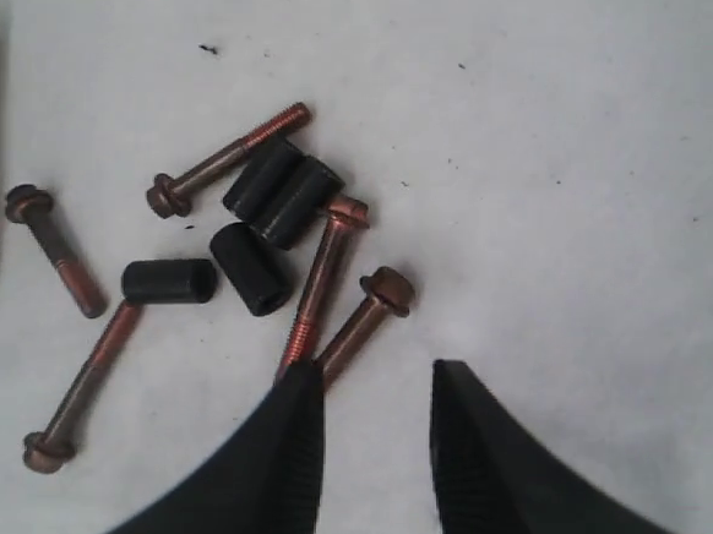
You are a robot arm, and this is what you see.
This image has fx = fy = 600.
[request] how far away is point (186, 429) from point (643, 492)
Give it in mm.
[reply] Around 158 millimetres.
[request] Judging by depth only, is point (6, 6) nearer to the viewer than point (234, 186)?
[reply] No.
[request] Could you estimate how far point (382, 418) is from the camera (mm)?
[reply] Around 207 millimetres.
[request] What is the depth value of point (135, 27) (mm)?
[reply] Around 287 millimetres.
